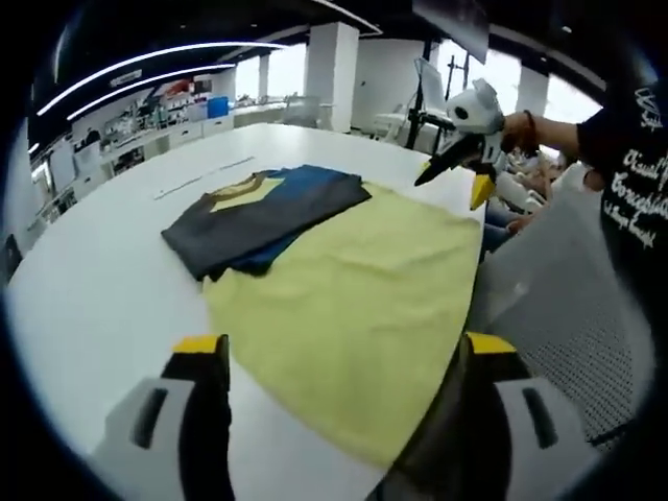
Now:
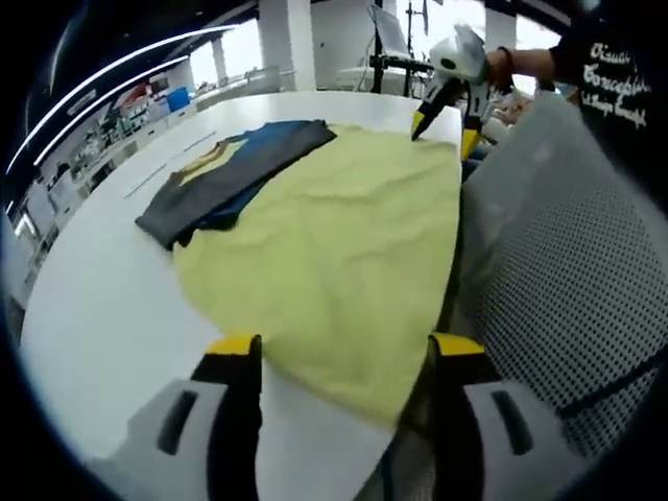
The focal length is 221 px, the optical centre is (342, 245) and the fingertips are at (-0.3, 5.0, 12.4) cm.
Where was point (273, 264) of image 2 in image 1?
[304, 322]
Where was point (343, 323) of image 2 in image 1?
[358, 386]
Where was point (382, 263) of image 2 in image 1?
[398, 338]
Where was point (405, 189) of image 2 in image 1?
[428, 268]
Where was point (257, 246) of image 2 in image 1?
[289, 301]
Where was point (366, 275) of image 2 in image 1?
[384, 347]
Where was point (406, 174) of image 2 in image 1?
[431, 252]
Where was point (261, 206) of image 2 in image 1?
[295, 258]
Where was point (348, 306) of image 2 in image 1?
[364, 372]
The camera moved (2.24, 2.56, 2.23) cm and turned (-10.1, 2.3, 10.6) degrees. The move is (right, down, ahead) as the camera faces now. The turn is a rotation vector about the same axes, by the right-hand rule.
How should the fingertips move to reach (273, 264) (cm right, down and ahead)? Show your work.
Match in image 1: (304, 322)
Lens distortion: small
With the camera's turn undone = (304, 322) rotated by (10.1, -2.3, -10.6) degrees = (308, 287)
Shift in x = 308 − 273 = 35 px
Pixels from centre = 308 − 342 = -34 px
Depth = (focal length × move right − pixels from centre × move ahead) ÷ shift = (221 × 2.24 − (-34) × 2.23) ÷ 35 = (495.04 − (-75.82)) ÷ 35 = 570.86 ÷ 35 = 16.3 cm
Right of the camera ≈ -5.3 cm
Down from the camera ≈ 1.4 cm
Offset = (right, down, depth) − fingertips = (-5.3, 1.4, 16.3) − (-0.3, 5.0, 12.4) = (-5.0, -3.6, 3.9) cm
Between the fingers? no
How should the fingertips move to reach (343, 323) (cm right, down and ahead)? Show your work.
Match in image 1: (358, 386)
Lens distortion: too large to triangulate
Depth ≈ 13.4 cm
Right of the camera ≈ 0.1 cm
Down from the camera ≈ 5.0 cm
Offset = (right, down, depth) − fingertips = (0.1, 5.0, 13.4) − (-0.3, 5.0, 12.4) = (0.4, 0.0, 1.0) cm
Between the fingers? maybe
